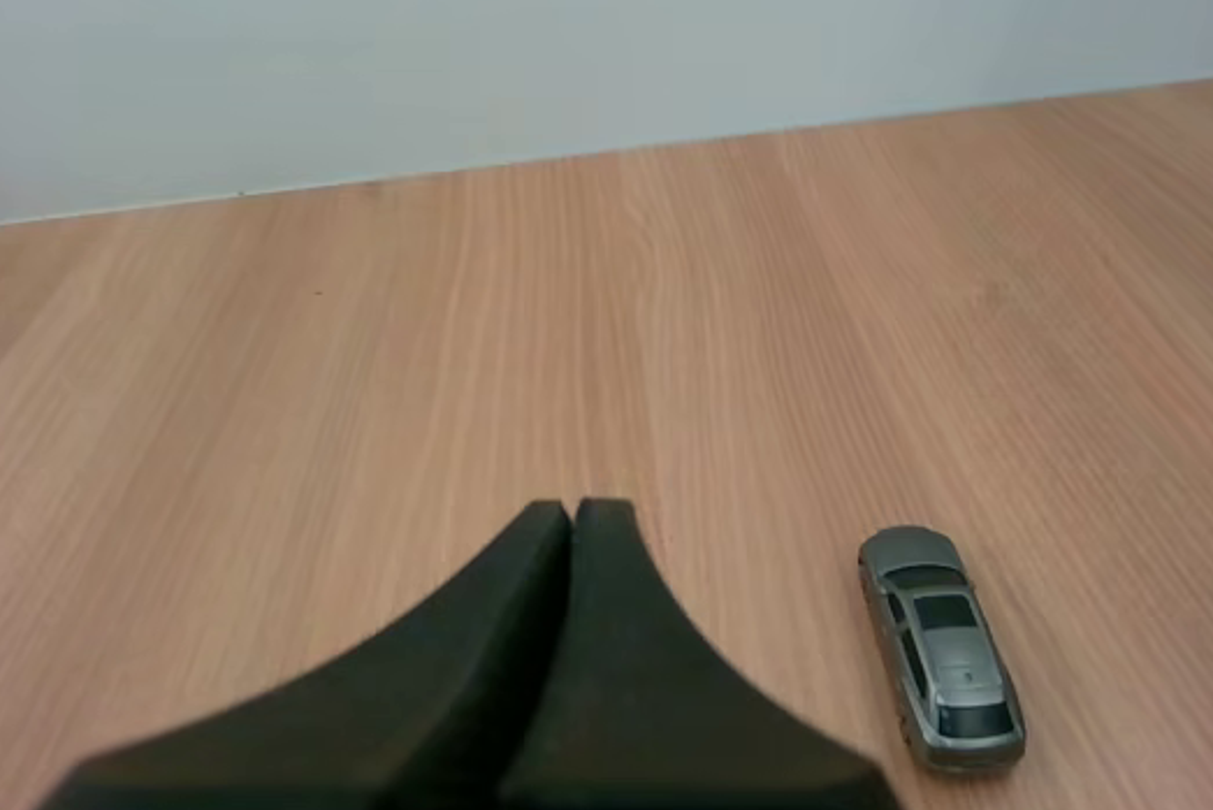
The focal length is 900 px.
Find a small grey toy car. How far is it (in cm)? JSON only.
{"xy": [959, 702], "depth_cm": 20.6}
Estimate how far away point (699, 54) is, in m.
0.464
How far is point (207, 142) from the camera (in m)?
0.460
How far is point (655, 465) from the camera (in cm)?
30.0
